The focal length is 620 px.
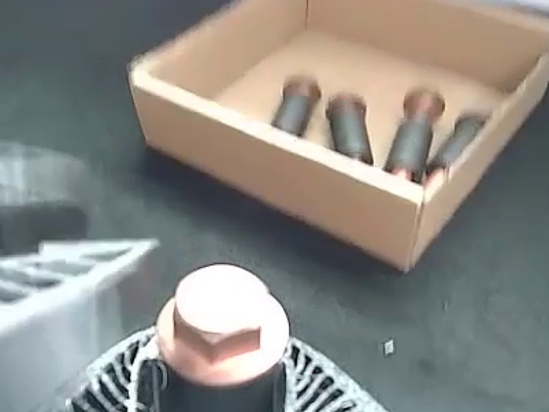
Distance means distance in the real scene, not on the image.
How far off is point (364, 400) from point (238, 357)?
0.076 ft

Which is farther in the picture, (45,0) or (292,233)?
(45,0)

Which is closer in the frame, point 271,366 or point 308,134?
point 271,366

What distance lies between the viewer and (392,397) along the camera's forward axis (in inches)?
9.06

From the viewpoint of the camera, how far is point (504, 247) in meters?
0.282

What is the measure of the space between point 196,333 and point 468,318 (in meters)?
0.176

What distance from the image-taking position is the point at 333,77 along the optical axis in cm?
36.8

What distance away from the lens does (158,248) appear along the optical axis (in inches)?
11.32

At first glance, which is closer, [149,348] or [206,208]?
[149,348]

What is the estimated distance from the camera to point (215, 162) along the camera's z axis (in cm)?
29.2

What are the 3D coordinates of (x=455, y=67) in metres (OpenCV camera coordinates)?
(0.099, -0.076, 0.354)

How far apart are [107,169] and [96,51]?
121 mm

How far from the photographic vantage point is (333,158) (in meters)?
0.248

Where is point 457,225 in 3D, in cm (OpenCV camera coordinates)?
(8.4, 0.9, 29.3)

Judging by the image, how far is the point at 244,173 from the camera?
283 millimetres

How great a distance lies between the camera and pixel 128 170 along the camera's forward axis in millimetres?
327

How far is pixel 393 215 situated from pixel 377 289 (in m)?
0.039
